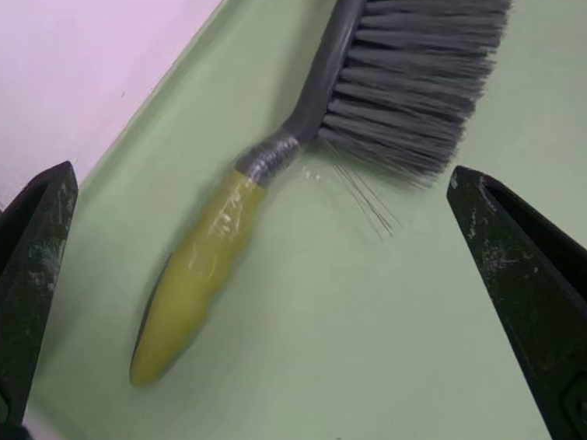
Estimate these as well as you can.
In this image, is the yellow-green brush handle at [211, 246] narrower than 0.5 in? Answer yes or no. no
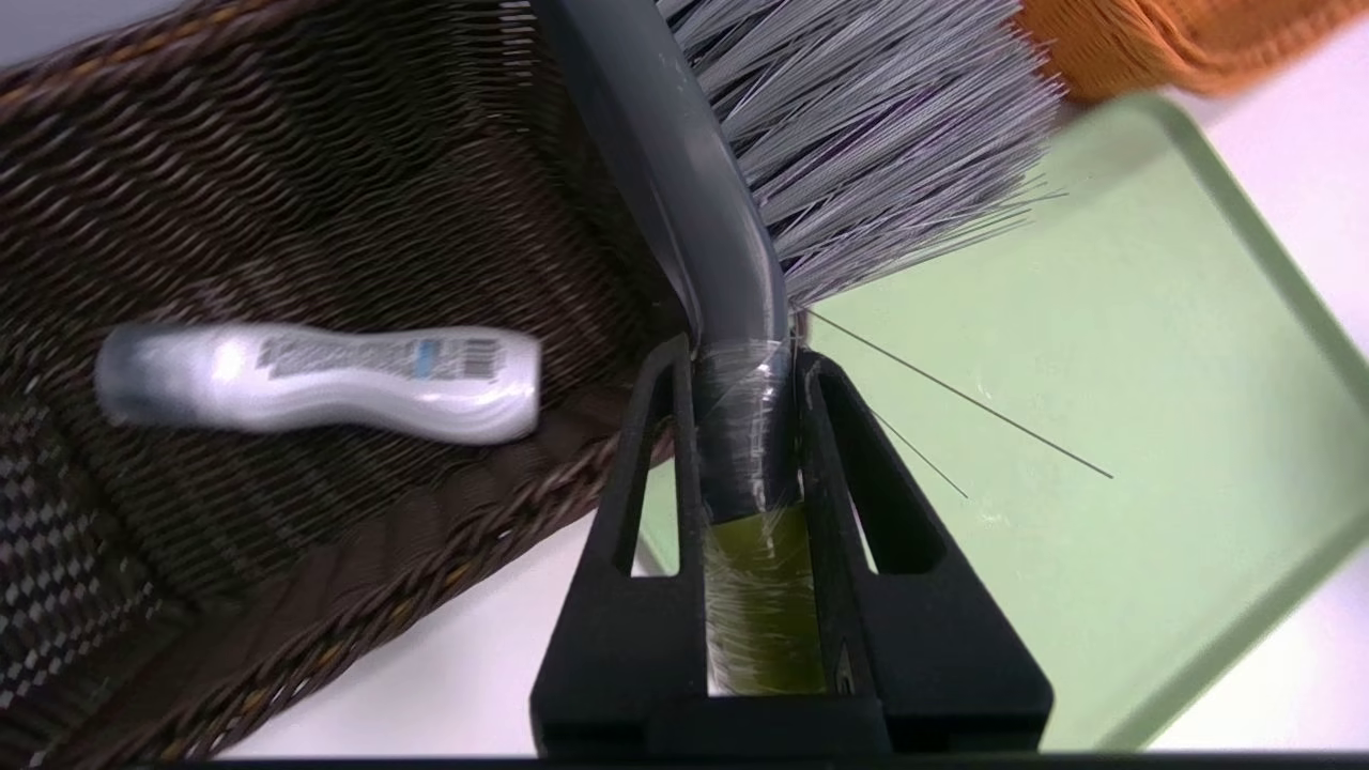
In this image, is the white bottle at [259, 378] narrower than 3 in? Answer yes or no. yes
